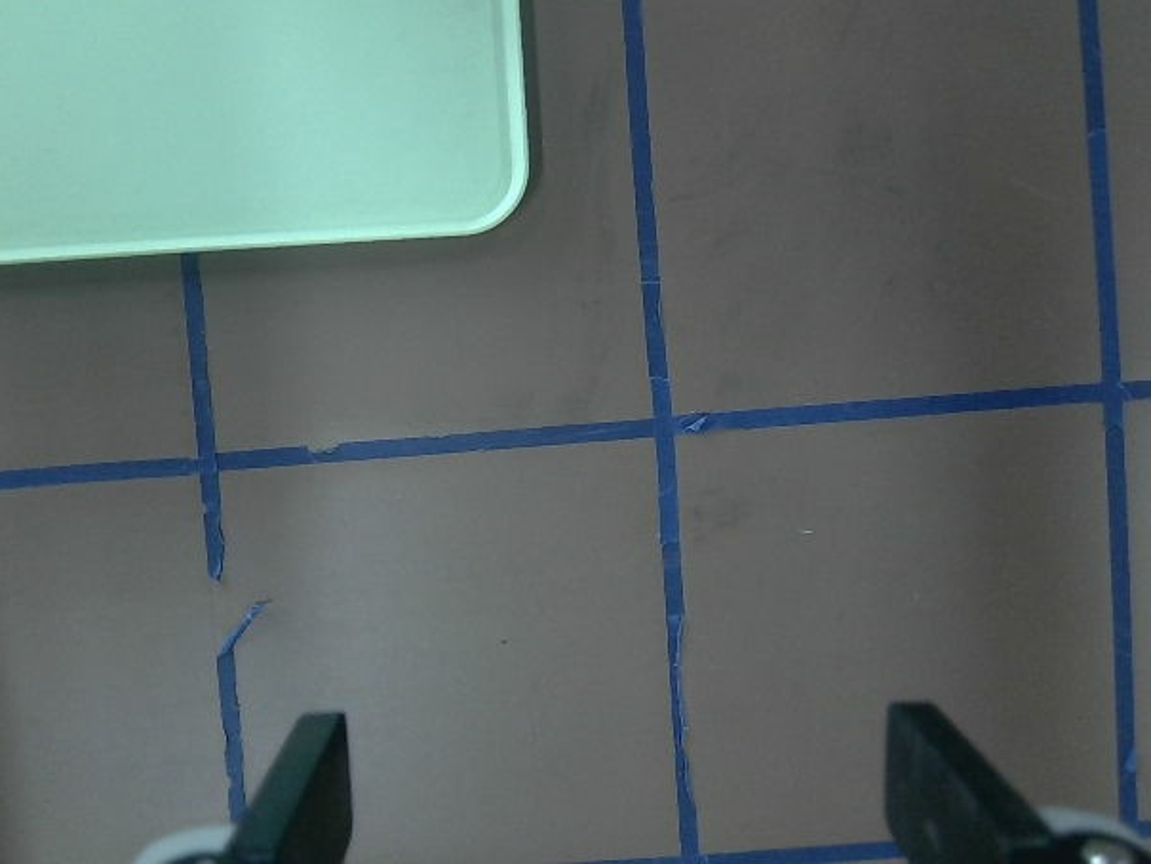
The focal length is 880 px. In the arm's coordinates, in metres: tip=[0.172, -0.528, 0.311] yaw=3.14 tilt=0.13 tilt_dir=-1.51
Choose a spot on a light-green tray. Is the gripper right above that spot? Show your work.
Light-green tray: pixel (137, 101)
Spot straight below the gripper: (580, 530)
Gap right in the image ≈ -0.225 m
Gap up in the image ≈ 0.233 m
Image right, in the arm's axes = (cos(yaw), sin(yaw)) = (cos(3.14), sin(3.14)) = (-1.000, 0.002)
Image up, in the arm's axes = (-sin(yaw), cos(yaw)) = (-0.002, -1.000)
Move = gap right × image right + gap up × image up = -0.225 × (-1.000, 0.002) + 0.233 × (-0.002, -1.000) = (0.225, -0.233) m
Goal = tip + move = (0.172, -0.528) + (0.225, -0.233) = (0.397, -0.761) m
Distance to move = √(0.225² + (-0.233)²) = 0.324 m
Lined up (within 0.02 m)? 0.324 ≥ 0.02, so no
